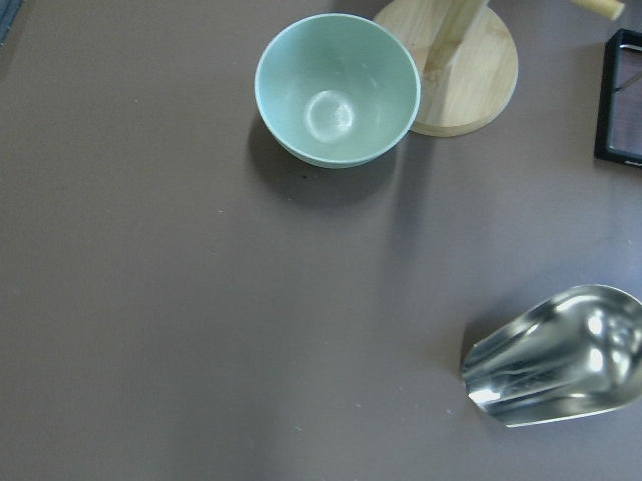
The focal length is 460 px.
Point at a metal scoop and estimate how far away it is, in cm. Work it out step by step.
Position in the image: (565, 360)
Endpoints: (545, 300), (565, 418)
Span in the image = √((565 − 545)² + (418 − 300)²) = 120 px
Real span ≈ 9.2 cm
Distance = focal length × real span ÷ span in the image = 460 × 9.2 ÷ 120 = 35.3 cm
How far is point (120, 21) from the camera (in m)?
0.44
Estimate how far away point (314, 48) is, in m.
0.40
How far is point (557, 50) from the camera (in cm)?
45.6
